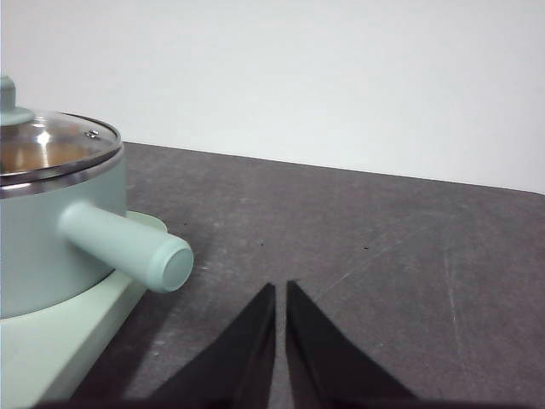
Report the depth value at pixel (52, 340). (in millimetres) Roughly is fine. roughly 226 millimetres
For pixel (462, 387) and pixel (394, 181), whose distance to the camera is larger? pixel (394, 181)
Check whether the distance from the camera to pixel (400, 281) is below 200 millimetres. Yes or no? no
What's the depth to pixel (90, 60) (millimetres)? Roughly is fine. roughly 718 millimetres
Depth to pixel (163, 259), please. (in millimetres) Roughly is fine. roughly 204 millimetres
What is the depth value of pixel (398, 256) (millimetres)? Roughly is fine. roughly 462 millimetres
